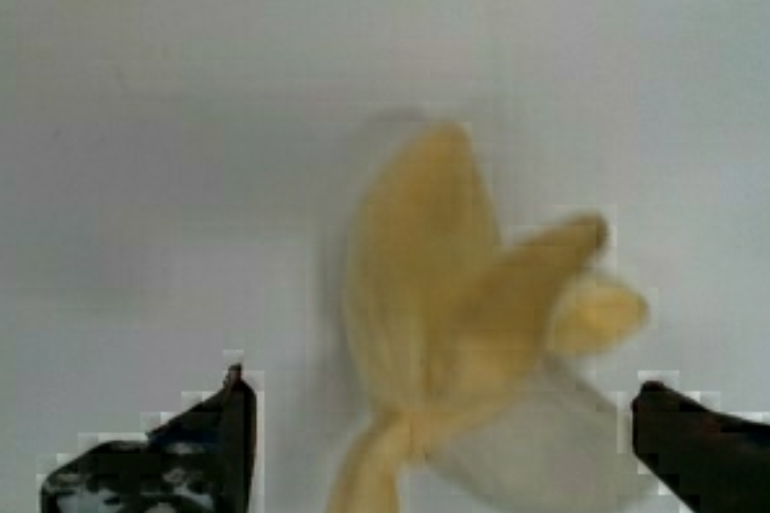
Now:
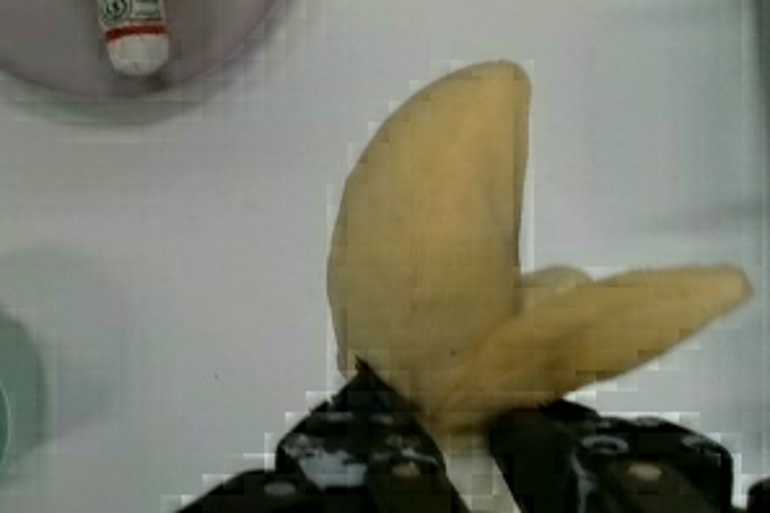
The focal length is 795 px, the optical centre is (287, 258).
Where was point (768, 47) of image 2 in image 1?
out of view
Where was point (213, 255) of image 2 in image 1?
[49, 294]
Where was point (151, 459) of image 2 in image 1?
out of view
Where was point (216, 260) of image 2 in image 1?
[54, 306]
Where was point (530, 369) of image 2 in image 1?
moved
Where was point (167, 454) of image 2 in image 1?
out of view
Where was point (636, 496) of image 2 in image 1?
on the gripper
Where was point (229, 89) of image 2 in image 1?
out of view
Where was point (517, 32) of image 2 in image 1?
out of view
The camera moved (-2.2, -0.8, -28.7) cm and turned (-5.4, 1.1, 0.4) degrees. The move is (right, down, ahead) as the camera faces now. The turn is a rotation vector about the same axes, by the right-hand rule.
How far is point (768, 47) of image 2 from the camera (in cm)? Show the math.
In image 1: out of view, so can't triangulate
Depth ≈ 49.9 cm
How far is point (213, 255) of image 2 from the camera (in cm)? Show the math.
In image 1: (49, 294)
Lens distortion: small
Corrected for the turn = (49, 294) rotated by (5.4, -1.1, -0.4) degrees = (32, 221)
Parallax in x = 32 - 213 = -181 px
Pixels from centre = 32 - 287 = -255 px
Depth = (focal length · move right - pixels from centre · move ahead) / parallax = (795 · (-2.2) - (-255) · (-28.7)) / (-181) = (-1749 - 7318.5) / (-181) = -9067.5 / (-181) = 50.1 cm
